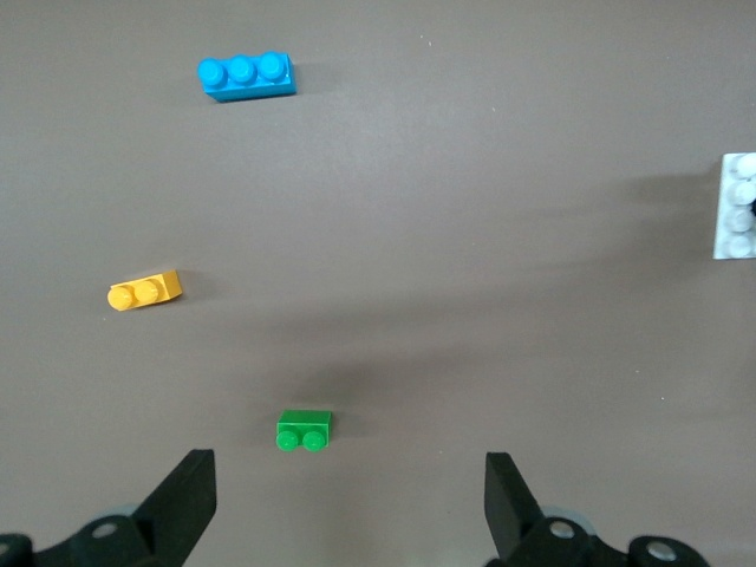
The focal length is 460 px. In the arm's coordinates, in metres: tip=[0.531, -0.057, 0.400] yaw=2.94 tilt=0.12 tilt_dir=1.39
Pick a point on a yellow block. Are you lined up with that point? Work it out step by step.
Yellow block: pixel (158, 288)
Spot straight below the gripper: (372, 271)
Error right in the picture: about -0.243 m
Error up in the picture: about -0.008 m
Picture right, in the arm's axes = (cos(yaw), sin(yaw)) = (cos(2.94), sin(2.94)) = (-0.980, 0.200)
Picture up, in the arm's axes = (-sin(yaw), cos(yaw)) = (-0.200, -0.980)
Move = error right * picture right + error up * picture up = -0.243 * (-0.980, 0.200) + (-0.008) * (-0.200, -0.980) = (0.240, -0.041) m
New position = tip + move = (0.531, -0.057) + (0.240, -0.041) = (0.771, -0.098) m
Distance to move = sqrt(0.240^2 + (-0.041)^2) = 0.243 m
Lined up (within 0.02 m)? 0.243 >= 0.02, so no
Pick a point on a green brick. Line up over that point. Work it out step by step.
Green brick: pixel (305, 428)
Spot straight below the gripper: (372, 271)
Error right in the picture: about -0.084 m
Error up in the picture: about -0.184 m
Picture right, in the arm's axes = (cos(yaw), sin(yaw)) = (cos(2.94), sin(2.94)) = (-0.980, 0.200)
Picture up, in the arm's axes = (-sin(yaw), cos(yaw)) = (-0.200, -0.980)
Move = error right * picture right + error up * picture up = -0.084 * (-0.980, 0.200) + (-0.184) * (-0.200, -0.980) = (0.119, 0.164) m
New position = tip + move = (0.531, -0.057) + (0.119, 0.164) = (0.650, 0.107) m
Distance to move = sqrt(0.119^2 + 0.164^2) = 0.203 m
Already lined up (within 0.02 m)? 0.203 >= 0.02, so no
